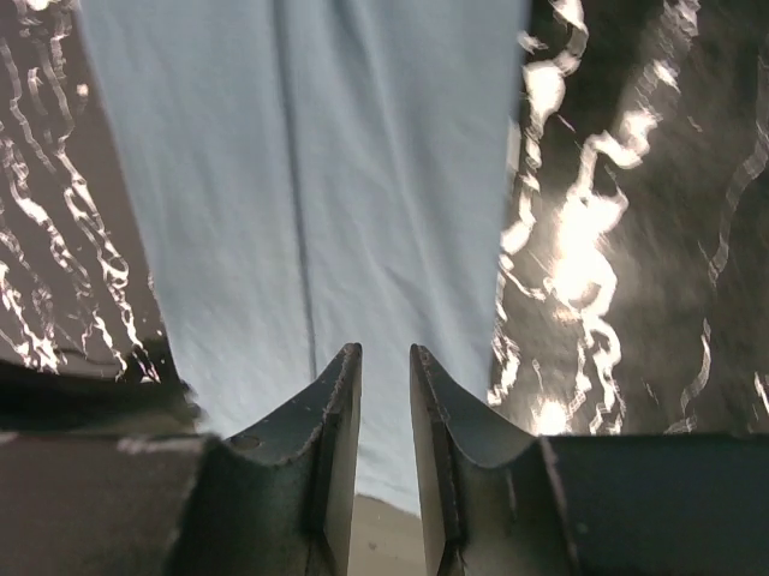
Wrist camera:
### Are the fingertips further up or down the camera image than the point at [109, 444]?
Up.

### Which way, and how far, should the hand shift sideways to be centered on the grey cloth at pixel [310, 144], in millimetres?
39 millimetres left.

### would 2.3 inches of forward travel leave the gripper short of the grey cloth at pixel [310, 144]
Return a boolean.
True

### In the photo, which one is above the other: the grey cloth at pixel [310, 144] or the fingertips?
The grey cloth at pixel [310, 144].

